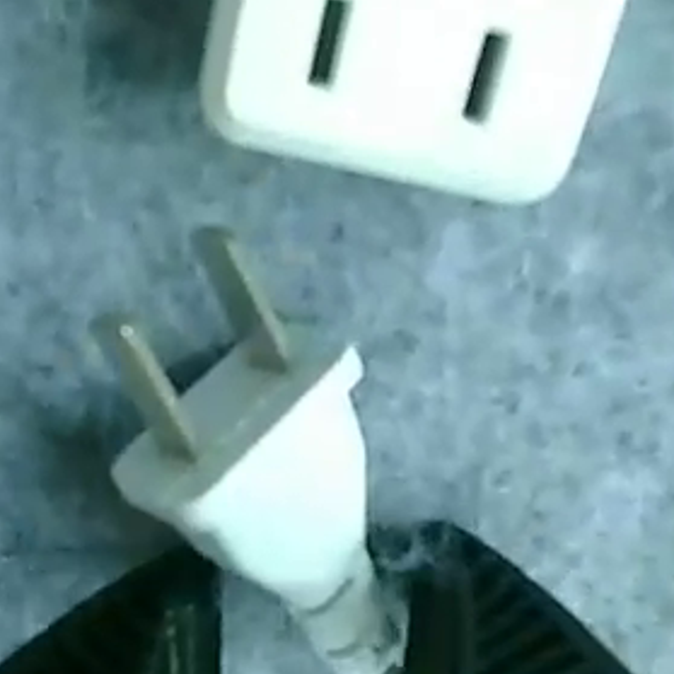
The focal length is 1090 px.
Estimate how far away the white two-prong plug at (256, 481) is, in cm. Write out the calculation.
Real size ≈ 2.2 cm
Opposite edges: (196, 547), (361, 367)
Apparent size = √((361 − 196)² + (547 − 367)²) = 244 px
Depth = focal length × real size / apparent size = 1090 × 2.2 / 244 = 9.8 cm
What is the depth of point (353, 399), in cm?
11.0
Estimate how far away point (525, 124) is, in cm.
8.1
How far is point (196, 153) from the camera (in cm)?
10.0
